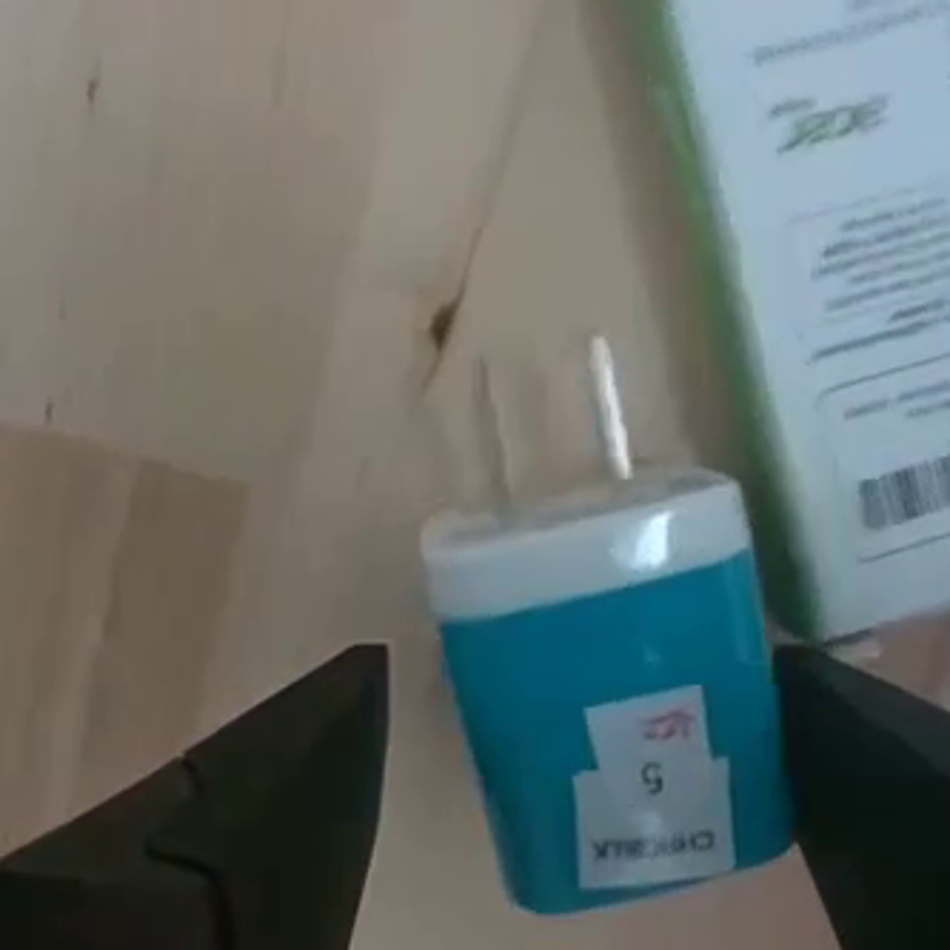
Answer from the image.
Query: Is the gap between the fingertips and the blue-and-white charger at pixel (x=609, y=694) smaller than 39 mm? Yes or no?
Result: yes
